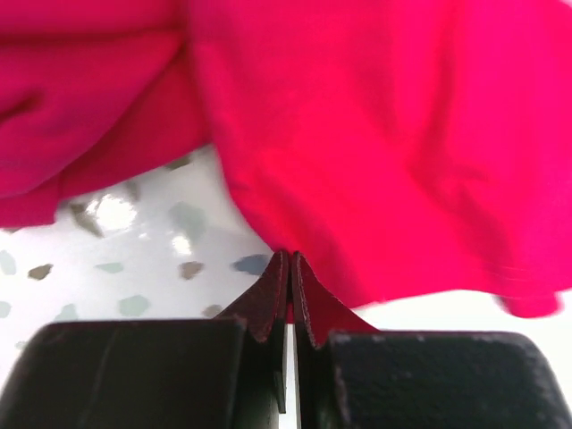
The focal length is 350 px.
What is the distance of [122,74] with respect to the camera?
0.115 metres

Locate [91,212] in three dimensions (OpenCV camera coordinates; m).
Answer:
(-0.088, -0.003, 0.153)

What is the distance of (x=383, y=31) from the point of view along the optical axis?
0.132 m

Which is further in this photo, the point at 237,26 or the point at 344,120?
the point at 344,120

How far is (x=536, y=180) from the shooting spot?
0.156 meters

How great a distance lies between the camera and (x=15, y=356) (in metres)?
0.159

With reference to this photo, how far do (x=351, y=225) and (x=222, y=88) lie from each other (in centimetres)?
7.9

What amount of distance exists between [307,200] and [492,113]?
86mm

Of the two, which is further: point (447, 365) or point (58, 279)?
point (58, 279)

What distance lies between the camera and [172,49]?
12.4 cm

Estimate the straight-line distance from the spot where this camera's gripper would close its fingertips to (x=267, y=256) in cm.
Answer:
2.3

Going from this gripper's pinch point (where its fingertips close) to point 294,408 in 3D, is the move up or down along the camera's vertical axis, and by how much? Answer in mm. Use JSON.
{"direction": "down", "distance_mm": 82}

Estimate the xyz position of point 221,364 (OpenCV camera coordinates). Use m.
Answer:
(-0.007, 0.013, 0.032)

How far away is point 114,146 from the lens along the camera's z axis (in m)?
0.133

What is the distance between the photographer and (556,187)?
16.0 cm

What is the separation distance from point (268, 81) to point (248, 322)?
0.095 meters

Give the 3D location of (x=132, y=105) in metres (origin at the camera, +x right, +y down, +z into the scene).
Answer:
(-0.060, -0.043, 0.130)

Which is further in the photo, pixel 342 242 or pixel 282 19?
pixel 342 242

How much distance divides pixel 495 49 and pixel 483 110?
2.3 centimetres

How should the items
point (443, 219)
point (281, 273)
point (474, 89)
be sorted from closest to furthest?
point (281, 273) < point (474, 89) < point (443, 219)

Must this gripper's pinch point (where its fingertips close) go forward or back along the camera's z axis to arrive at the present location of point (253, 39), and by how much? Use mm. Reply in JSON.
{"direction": "back", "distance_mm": 23}

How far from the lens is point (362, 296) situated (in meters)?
0.167

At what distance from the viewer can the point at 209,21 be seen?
121mm

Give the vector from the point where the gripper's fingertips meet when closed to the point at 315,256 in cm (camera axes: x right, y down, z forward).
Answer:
(1.1, -0.1, 1.1)

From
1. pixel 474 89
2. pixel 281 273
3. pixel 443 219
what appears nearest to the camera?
pixel 281 273

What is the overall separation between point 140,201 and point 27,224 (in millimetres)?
42

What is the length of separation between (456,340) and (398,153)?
0.132 meters
